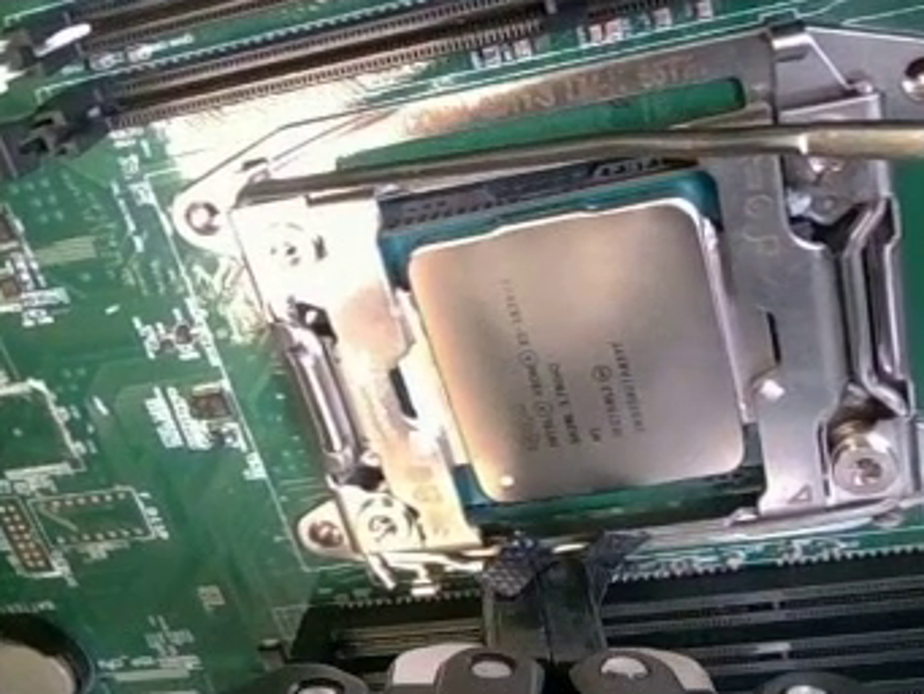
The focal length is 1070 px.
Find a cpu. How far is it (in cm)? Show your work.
Position in the image: (608, 353)
Edges: (430, 357), (730, 311)
Span in pixels = √((730 − 430)² + (357 − 311)²) = 304 px
True span ≈ 4.0 cm
Depth = focal length × true span ÷ span in pixels = 1070 × 4.0 ÷ 304 = 14.1 cm
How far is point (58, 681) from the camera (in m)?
0.191
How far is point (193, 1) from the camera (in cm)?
13.2
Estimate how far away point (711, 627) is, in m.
0.165
